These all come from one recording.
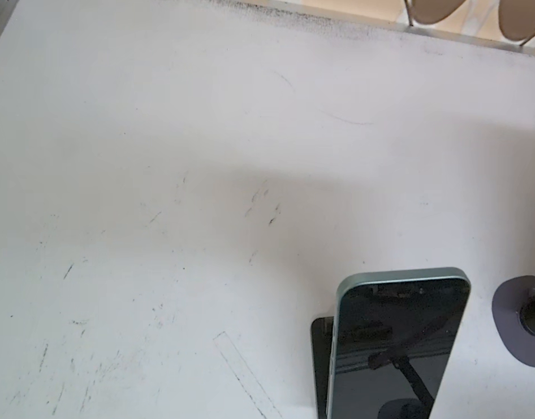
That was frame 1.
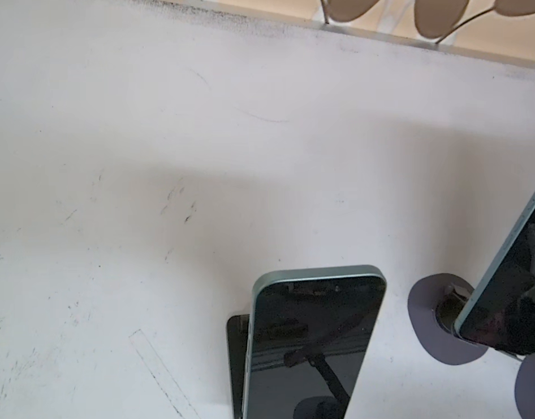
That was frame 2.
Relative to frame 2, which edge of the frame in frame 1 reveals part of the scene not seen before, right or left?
left
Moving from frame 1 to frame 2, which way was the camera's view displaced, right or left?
right
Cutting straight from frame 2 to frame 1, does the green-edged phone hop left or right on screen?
right
